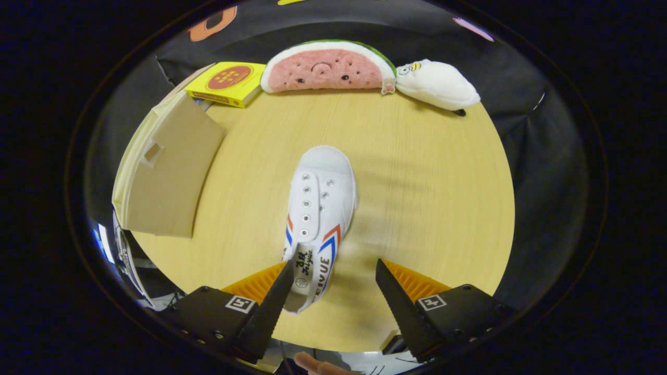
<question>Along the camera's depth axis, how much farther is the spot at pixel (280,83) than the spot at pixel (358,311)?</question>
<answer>My estimate is 83mm.</answer>
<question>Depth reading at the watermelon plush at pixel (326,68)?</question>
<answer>Roughly 225mm.</answer>
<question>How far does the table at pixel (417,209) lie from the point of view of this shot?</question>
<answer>219mm from the camera.</answer>
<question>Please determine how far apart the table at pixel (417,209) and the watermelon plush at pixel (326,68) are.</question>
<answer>About 317mm, straight-line.</answer>
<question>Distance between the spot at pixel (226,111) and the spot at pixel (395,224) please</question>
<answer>457mm or so.</answer>
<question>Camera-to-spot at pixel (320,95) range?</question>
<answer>Somewhere near 297mm.</answer>
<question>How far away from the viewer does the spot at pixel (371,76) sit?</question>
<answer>243mm, roughly.</answer>
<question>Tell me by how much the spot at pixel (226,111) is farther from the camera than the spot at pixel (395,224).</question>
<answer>85mm behind.</answer>
